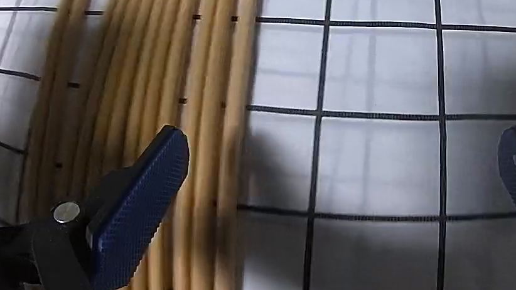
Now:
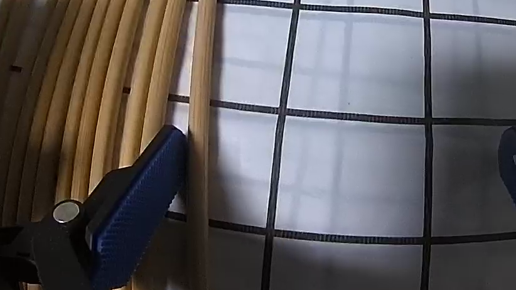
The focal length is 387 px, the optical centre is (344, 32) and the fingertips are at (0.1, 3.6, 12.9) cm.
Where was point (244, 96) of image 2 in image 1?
[284, 101]
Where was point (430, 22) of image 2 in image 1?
[442, 33]
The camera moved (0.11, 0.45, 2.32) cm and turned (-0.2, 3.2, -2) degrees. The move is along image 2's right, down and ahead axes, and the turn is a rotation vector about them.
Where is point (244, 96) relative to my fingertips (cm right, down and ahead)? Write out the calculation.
In image 1: (284, 101)
Lens distortion: too large to triangulate
Estimated depth ≈ 12.3 cm
Right of the camera = (x − centre x) × depth ÷ focal length = (244 − 344) × 12.3 ÷ 387 = -3.2 cm
Down from the camera = (y − centre y) × depth ÷ focal length = (96 − 32) × 12.3 ÷ 387 = 2.0 cm
From the fingertips = (right, down, depth) − fingertips = (-3.2, 2.0, 12.3) − (0.1, 3.6, 12.9) = (-3.3, -1.6, -0.6) cm
Between the fingers? maybe
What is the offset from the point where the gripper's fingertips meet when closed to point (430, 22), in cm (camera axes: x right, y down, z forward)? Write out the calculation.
In image 1: (442, 33)
Lens distortion: small
With the camera's turn undone = (442, 33) rotated by (0.2, -3.2, 2) degrees = (419, 35)
Parallax in y = 35 − 22 = 13 px
Pixels from centre = 35 − 32 = 3 px
Depth = (focal length × move down − pixels from centre × move ahead) ÷ parallax = (387 × 0.45 − 3 × 2.32) ÷ 13 = (174.15 − 6.96) ÷ 13 = 167.19 ÷ 13 = 12.9 cm
Right of the camera = (x − centre x) × depth ÷ focal length = (430 − 344) × 12.9 ÷ 387 = 2.9 cm
Down from the camera = (y − centre y) × depth ÷ focal length = (22 − 32) × 12.9 ÷ 387 = -0.3 cm
From the fingertips = (right, down, depth) − fingertips = (2.9, -0.3, 12.9) − (0.1, 3.6, 12.9) = (2.8, -3.9, 0.0) cm
Between the fingers? no
